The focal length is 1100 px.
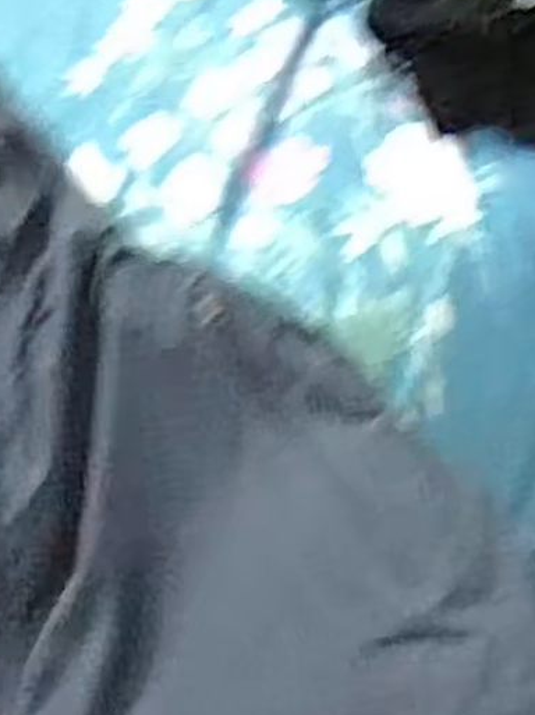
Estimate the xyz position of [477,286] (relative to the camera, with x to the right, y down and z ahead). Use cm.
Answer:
(10.6, -3.7, 57.6)

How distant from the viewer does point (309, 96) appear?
64.7 cm

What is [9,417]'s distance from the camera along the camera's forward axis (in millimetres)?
509

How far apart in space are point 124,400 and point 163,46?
0.944 feet

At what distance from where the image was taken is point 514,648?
17.82 inches

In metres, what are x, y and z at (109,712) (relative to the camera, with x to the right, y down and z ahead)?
(-0.067, 0.148, 0.469)

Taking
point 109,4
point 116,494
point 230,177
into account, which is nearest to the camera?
point 116,494

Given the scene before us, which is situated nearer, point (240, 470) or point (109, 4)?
point (240, 470)

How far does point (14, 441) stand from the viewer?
505 mm

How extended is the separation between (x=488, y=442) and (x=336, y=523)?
123 mm

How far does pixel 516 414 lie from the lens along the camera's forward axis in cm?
58.0

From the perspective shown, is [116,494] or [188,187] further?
[188,187]

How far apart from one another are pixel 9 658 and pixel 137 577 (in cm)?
6.6

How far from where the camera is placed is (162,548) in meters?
0.492

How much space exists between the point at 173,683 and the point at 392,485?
0.126 m

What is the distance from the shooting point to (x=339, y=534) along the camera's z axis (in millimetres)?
483

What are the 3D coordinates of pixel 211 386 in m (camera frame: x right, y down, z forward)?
(-0.027, 0.013, 0.516)

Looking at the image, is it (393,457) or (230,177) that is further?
(230,177)

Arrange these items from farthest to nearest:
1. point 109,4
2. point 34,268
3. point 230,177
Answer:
point 109,4 → point 230,177 → point 34,268

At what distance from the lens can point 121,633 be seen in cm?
48.1

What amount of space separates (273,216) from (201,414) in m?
0.130

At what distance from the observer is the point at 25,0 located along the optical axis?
0.746m

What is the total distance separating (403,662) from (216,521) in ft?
0.323
